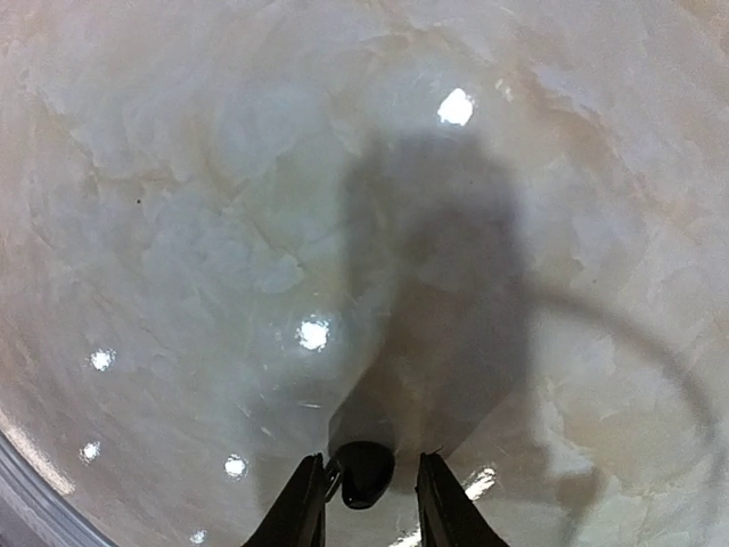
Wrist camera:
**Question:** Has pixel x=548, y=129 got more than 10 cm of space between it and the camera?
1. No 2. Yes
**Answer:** 1

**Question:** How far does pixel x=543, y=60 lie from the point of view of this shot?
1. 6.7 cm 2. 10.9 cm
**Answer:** 1

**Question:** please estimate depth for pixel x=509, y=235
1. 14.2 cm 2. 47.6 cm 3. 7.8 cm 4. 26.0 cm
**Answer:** 3

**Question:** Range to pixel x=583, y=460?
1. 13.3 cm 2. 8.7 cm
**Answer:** 2

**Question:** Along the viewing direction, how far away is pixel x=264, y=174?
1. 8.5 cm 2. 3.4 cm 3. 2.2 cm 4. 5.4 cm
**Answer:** 1

